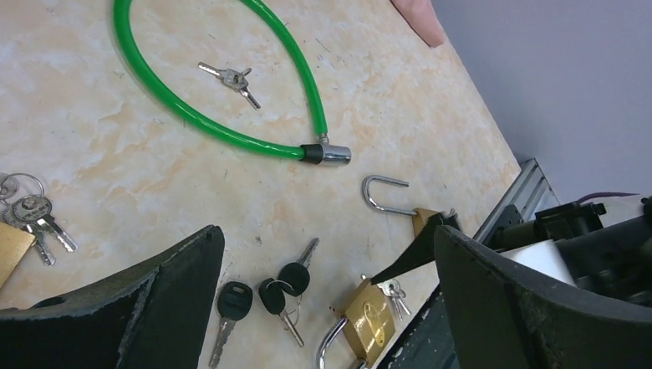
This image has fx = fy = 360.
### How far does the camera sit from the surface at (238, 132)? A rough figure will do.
34 centimetres, roughly.

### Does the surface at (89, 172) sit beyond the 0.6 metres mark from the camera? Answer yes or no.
No

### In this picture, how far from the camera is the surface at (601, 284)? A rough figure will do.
Somewhere near 20 centimetres.

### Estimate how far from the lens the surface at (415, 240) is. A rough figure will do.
Roughly 25 centimetres from the viewpoint.

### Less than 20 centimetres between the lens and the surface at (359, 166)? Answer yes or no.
No

